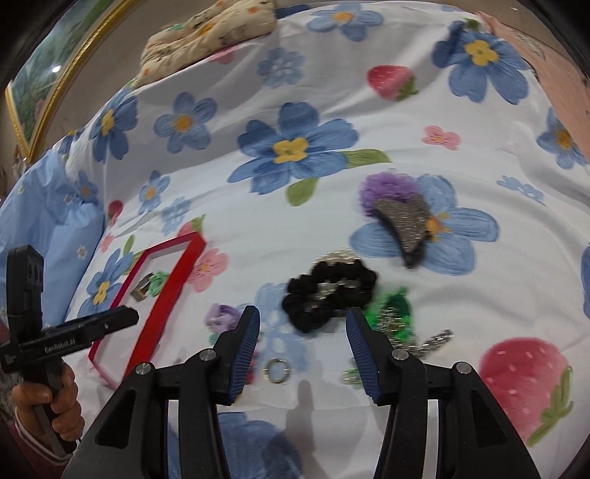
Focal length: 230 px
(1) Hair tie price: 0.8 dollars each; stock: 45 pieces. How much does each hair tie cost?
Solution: Each hair tie costs 0.8 dollars.
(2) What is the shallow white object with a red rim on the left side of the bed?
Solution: It is a tray.
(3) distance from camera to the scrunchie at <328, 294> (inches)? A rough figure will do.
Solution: 8
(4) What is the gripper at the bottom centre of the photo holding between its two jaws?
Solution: Nothing
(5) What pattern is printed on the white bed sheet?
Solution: Flowers and strawberries
